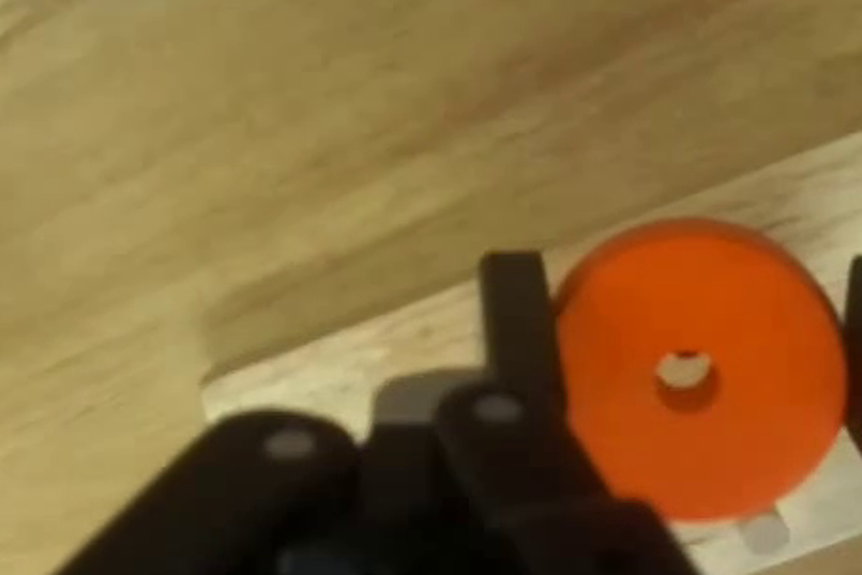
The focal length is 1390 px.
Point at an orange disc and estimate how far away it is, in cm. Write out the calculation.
Position in the image: (695, 317)
Edges: (683, 221), (725, 519)
Size in pixels = √((725 − 683)² + (519 − 221)²) = 301 px
Physical size ≈ 3.7 cm
Distance from the camera = focal length × physical size ÷ size in pixels = 1390 × 3.7 ÷ 301 = 17.1 cm
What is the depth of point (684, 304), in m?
0.165
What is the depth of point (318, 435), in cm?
11.9
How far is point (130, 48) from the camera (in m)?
0.206
